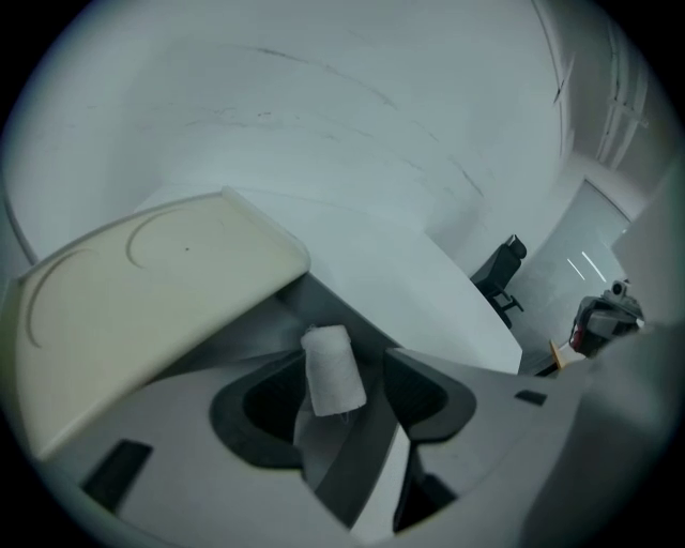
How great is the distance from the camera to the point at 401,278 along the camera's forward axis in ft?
0.97

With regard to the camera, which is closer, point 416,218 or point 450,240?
point 416,218

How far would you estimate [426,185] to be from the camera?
18.89 inches

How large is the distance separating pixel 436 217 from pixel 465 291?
369 millimetres

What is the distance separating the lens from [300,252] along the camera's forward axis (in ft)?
0.43

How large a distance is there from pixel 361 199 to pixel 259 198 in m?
0.28

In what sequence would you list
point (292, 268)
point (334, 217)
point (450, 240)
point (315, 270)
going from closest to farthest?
point (292, 268) → point (315, 270) → point (334, 217) → point (450, 240)

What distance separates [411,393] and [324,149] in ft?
1.41

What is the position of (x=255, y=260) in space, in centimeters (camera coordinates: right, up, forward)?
(-6.2, 0.9, 10.5)

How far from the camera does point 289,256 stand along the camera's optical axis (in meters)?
0.12

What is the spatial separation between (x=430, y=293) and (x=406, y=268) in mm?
74

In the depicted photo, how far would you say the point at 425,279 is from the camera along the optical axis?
1.103 ft

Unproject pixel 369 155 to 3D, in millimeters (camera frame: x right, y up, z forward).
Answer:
(65, 302, 355)

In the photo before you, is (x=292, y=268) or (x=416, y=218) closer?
(x=292, y=268)

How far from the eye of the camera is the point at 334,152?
0.32 m

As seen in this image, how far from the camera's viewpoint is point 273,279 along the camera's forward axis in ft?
0.33

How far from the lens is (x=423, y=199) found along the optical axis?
524 millimetres

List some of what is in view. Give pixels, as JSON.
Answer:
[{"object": "lid", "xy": [151, 279]}]
